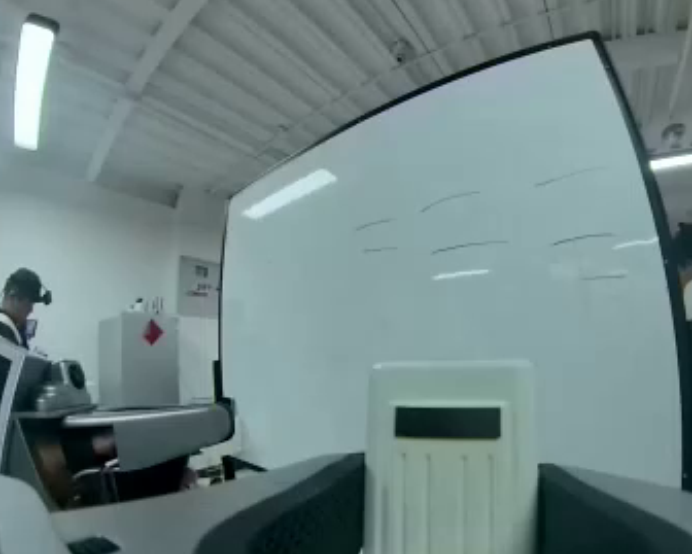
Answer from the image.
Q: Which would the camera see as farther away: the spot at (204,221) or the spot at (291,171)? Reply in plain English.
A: Checking the spot at (204,221) against the spot at (291,171), the farther from the camera turns out to be the spot at (204,221).
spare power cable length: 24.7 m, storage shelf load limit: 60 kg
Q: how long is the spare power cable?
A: the spare power cable is 24.7 m long.
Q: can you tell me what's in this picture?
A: a wide-angle view of a room with a large whiteboard with a few dark lines on it, a person in a cap off to the left, a grey cabinet, some equipment, and pale and black gripper parts in the foreground.
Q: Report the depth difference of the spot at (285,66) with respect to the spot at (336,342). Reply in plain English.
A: With the spot at (336,342) set to zero depth, the spot at (285,66) sits at 44.7 inches.
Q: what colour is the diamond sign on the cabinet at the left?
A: it's red.
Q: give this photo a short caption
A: a big whiteboard in a workshop-like room, seen from a gripper camera.
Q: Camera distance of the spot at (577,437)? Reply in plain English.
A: Seen from the camera, the spot at (577,437) lies at a depth of 12.7 inches.
